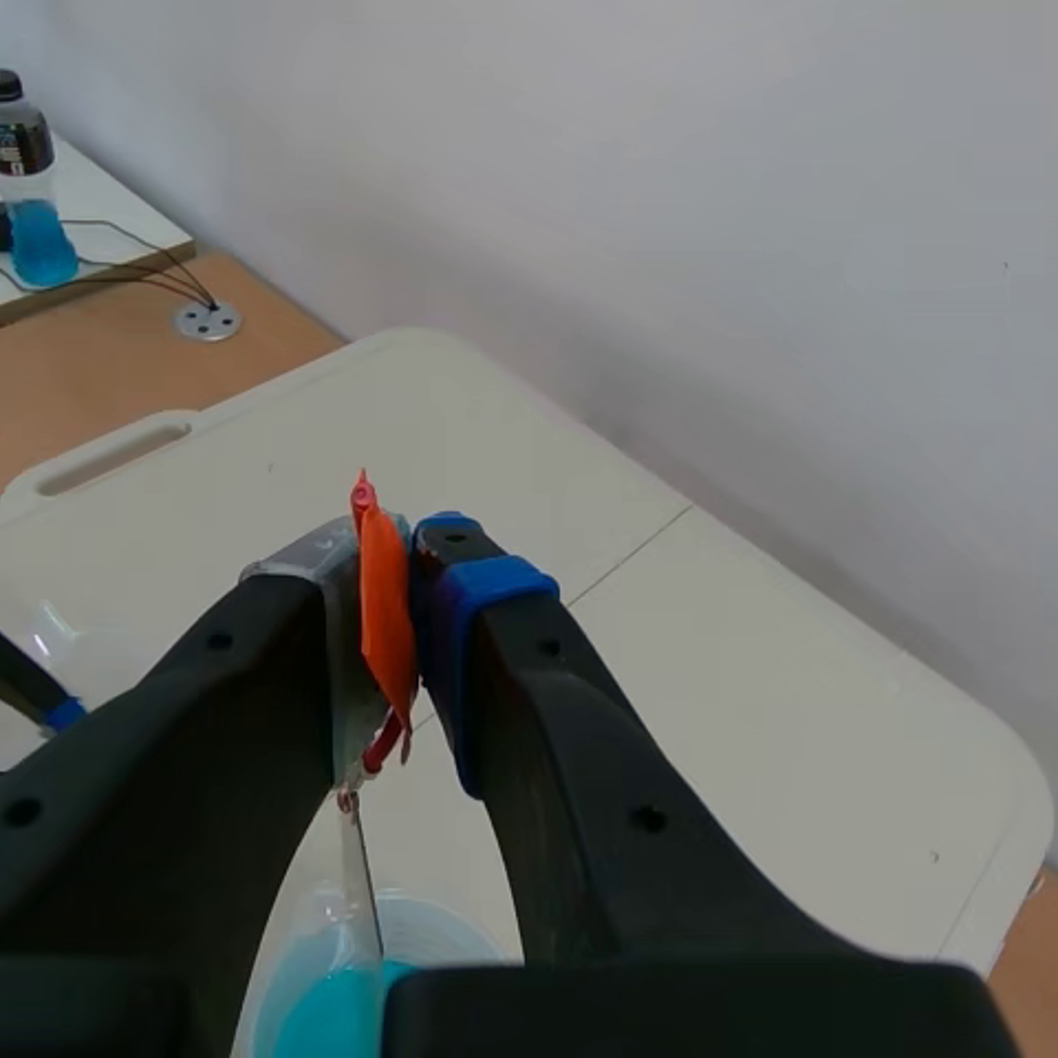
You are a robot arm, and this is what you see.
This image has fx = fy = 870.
The z-distance from the camera to the metal plate is 988 mm.
The physical length of the blue solution at 42,252 comes to roughly 95 mm.
